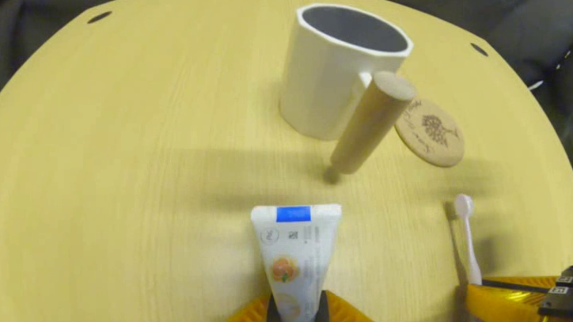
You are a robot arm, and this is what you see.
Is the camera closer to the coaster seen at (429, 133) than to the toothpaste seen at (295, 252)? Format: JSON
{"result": false}

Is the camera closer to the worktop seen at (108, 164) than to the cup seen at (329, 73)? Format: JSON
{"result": false}

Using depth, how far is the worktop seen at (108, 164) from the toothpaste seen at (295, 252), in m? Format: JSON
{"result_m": 0.186}

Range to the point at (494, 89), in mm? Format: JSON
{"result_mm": 340}

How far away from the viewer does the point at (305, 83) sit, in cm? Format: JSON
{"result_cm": 16.7}

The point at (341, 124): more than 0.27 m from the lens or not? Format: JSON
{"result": false}

